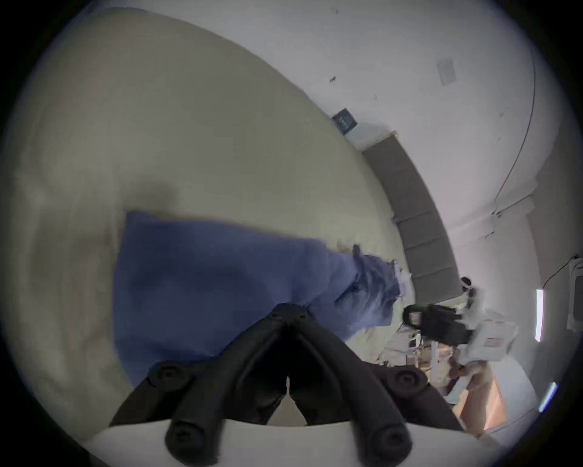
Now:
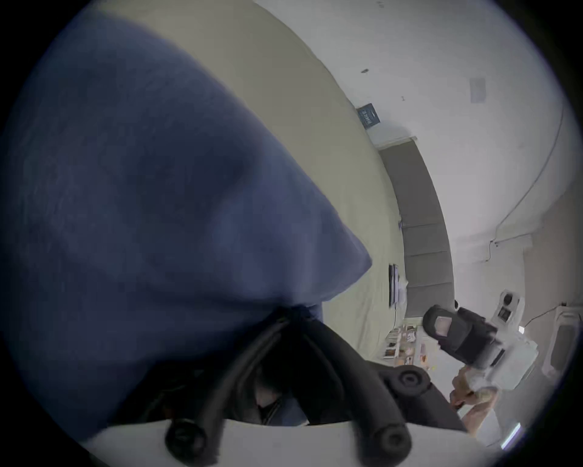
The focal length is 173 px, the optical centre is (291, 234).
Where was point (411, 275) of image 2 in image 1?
[412, 266]
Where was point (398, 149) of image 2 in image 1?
[380, 146]
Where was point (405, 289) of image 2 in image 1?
[410, 280]
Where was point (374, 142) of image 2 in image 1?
[355, 145]
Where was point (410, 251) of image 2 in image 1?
[408, 244]
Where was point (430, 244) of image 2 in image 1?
[426, 233]
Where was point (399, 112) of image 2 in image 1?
[374, 110]
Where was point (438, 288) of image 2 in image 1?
[441, 274]
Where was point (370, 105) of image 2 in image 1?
[345, 110]
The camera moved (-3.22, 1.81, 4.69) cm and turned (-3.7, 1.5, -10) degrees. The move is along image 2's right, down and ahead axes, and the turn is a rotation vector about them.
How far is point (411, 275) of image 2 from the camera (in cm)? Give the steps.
In image 1: (412, 266)
Lens distortion: too large to triangulate
Depth ≈ 73.7 cm
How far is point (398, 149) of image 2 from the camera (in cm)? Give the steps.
In image 1: (380, 146)
Lens distortion: too large to triangulate
Depth ≈ 97.3 cm
